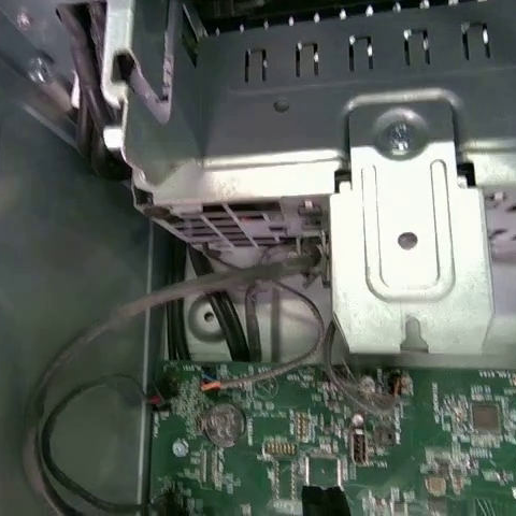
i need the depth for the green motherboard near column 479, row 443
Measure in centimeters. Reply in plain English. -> Roughly 20 centimeters.
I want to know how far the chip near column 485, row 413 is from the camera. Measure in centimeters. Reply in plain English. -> I'd estimate 20 centimeters.
